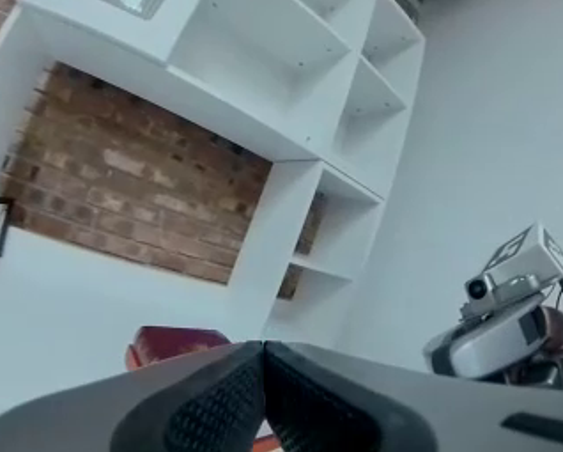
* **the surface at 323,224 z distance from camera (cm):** 96.9
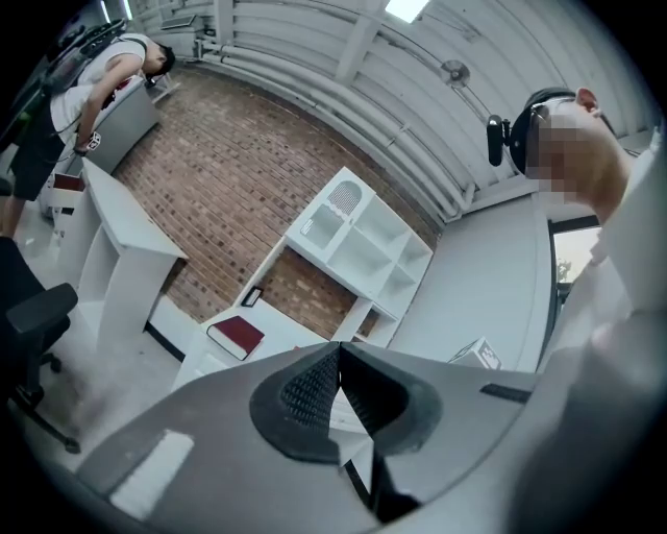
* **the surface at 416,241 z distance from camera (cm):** 120.8
